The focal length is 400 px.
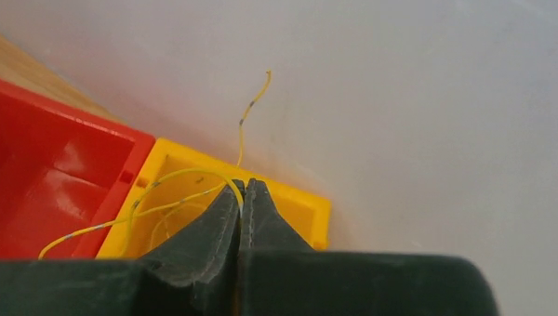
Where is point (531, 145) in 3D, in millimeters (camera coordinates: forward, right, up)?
(179, 110, 6)

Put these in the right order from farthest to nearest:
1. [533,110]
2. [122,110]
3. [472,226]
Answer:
1. [122,110]
2. [472,226]
3. [533,110]

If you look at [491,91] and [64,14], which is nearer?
[491,91]

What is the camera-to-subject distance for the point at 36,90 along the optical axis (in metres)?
0.332

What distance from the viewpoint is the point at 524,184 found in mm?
193

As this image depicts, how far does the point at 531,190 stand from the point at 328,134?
103 mm

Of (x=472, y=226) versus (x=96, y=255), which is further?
(x=472, y=226)

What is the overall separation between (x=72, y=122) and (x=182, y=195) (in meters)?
0.085

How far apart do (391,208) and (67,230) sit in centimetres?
22.0

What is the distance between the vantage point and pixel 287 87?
0.224 m

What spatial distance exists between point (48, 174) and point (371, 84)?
242mm

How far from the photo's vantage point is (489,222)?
0.715 feet

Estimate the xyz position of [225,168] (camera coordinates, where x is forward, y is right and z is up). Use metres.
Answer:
(0.254, -0.035, -0.007)

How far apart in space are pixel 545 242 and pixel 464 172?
5.5cm

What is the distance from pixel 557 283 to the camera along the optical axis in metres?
0.223

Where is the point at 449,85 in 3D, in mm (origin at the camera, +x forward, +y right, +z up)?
(179, 75, 32)

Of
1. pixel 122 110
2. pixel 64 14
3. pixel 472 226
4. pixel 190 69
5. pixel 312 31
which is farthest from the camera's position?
pixel 122 110

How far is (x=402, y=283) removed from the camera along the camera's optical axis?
33mm

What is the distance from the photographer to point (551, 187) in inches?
7.38

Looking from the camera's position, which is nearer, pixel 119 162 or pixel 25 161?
pixel 119 162

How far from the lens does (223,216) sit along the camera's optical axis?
0.105 m

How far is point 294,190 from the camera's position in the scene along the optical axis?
26.0 centimetres

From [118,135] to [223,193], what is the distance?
0.475 feet
